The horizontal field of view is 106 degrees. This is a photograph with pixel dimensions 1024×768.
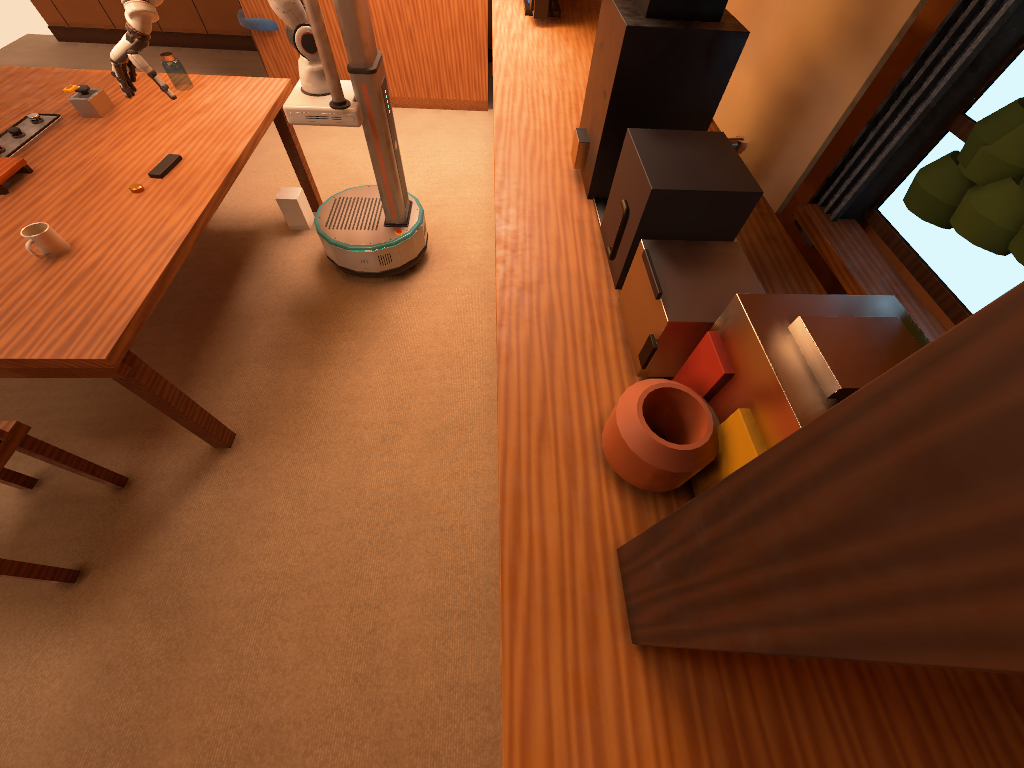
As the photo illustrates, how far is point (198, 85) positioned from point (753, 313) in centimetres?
289.0

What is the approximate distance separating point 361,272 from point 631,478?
2067mm

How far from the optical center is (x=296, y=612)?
142.7 centimetres

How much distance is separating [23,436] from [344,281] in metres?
1.47

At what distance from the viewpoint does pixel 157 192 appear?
154.0 cm

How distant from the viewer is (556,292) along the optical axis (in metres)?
1.09

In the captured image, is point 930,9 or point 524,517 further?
point 930,9

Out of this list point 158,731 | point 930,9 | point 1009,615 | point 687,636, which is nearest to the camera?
point 1009,615

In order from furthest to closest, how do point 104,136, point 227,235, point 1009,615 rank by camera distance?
point 227,235
point 104,136
point 1009,615

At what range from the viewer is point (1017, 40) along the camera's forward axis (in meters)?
0.87

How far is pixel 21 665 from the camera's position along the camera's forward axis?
1.31 metres

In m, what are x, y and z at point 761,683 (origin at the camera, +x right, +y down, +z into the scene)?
(0.406, 0.487, 0.631)

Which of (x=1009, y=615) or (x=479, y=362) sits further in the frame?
(x=479, y=362)

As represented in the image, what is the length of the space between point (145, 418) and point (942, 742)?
2.70m

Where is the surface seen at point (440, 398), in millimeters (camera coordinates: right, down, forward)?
(-359, 73, 1947)

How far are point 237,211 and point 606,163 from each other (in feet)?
8.71

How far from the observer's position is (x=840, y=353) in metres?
0.59

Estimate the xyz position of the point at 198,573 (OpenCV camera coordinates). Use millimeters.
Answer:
(-1196, 723, 1479)

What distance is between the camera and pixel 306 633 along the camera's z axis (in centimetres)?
139.4

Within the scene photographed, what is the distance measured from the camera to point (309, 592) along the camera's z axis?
1.46 meters

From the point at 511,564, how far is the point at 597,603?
163mm

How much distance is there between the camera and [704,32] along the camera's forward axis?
0.98 meters

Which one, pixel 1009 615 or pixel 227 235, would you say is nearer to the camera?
pixel 1009 615
